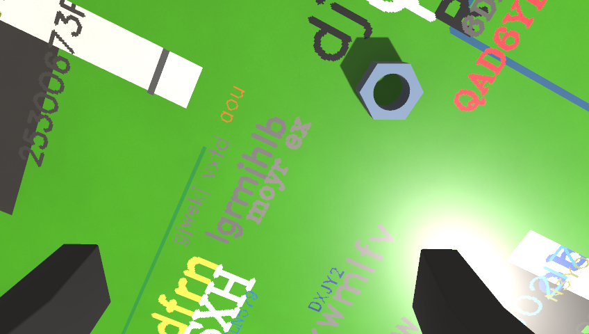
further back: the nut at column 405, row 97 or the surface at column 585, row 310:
the surface at column 585, row 310
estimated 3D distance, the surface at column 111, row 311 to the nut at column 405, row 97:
8.3 inches
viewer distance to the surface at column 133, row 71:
7.4 inches
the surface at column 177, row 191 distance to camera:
8.2 inches
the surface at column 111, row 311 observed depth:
9.2 inches
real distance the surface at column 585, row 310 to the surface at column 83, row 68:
12.4 inches
